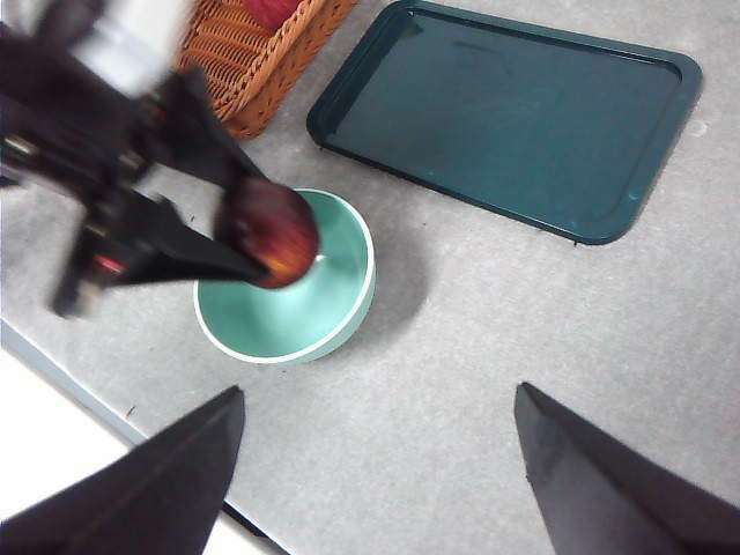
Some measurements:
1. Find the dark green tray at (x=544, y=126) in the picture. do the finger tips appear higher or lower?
Lower
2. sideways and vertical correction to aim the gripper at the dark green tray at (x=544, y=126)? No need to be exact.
Right by 12 cm and up by 4 cm
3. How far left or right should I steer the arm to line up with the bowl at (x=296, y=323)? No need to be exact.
Left by 6 cm
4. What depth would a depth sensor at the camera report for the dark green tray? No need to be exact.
38 cm
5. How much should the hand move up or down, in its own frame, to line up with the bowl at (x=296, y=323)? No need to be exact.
Down by 9 cm
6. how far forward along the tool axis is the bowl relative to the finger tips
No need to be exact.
23 cm
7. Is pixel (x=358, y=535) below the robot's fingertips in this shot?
Yes
